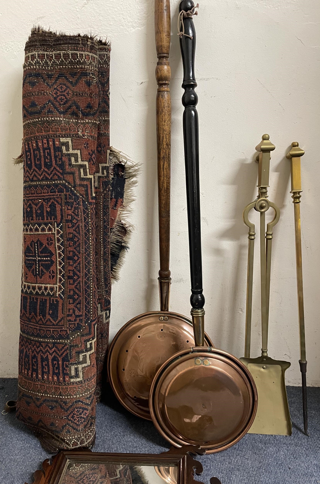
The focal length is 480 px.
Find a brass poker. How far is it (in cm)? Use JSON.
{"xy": [298, 260], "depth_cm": 119.4}
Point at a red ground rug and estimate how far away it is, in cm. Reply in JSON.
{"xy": [69, 234], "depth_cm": 107.3}
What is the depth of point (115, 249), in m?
1.27
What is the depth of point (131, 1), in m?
1.19
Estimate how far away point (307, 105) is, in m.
1.20
